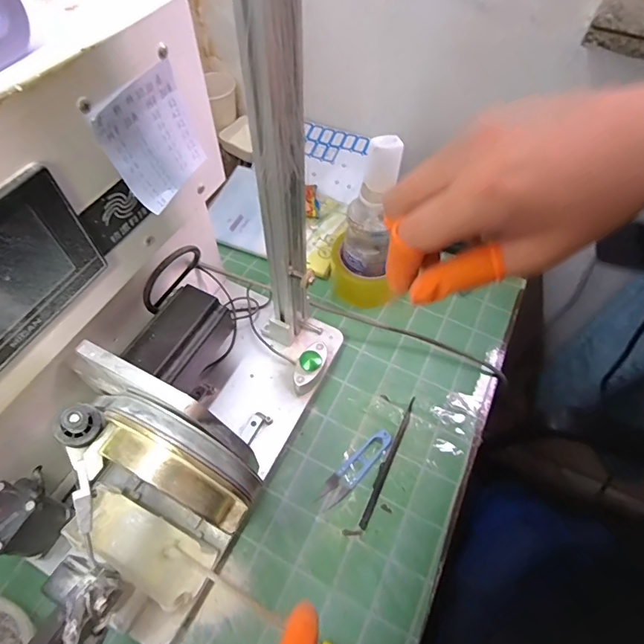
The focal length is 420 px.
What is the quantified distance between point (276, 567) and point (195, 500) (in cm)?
18.1

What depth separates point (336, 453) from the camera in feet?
1.494

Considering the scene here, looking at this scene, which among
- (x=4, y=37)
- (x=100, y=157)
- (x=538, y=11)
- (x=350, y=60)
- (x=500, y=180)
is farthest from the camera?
(x=350, y=60)

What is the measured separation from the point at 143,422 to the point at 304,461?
226 millimetres

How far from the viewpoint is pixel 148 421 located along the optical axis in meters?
0.264

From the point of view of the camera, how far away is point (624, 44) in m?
0.405

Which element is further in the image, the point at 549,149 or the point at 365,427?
the point at 365,427

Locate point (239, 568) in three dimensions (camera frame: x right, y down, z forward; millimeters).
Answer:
(-77, 231, 398)

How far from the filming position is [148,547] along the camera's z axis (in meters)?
0.383

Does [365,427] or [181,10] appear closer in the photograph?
[181,10]

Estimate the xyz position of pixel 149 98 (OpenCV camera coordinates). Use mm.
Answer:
(-114, -148, 281)

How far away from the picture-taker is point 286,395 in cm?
47.2

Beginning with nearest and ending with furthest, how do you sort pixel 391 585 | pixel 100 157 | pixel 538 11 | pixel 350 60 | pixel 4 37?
pixel 4 37, pixel 100 157, pixel 391 585, pixel 538 11, pixel 350 60

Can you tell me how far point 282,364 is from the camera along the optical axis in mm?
493

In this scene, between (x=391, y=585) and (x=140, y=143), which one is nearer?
(x=140, y=143)

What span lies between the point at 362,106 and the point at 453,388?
0.425 m

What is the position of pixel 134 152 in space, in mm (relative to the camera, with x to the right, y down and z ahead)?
(-126, -114, 284)

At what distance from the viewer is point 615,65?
1.445 ft

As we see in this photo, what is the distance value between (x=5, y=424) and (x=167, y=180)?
0.755 ft

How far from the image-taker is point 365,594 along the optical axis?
0.390 m

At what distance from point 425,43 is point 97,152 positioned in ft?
1.454

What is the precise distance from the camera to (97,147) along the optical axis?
260 millimetres

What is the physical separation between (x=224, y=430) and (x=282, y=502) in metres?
0.187
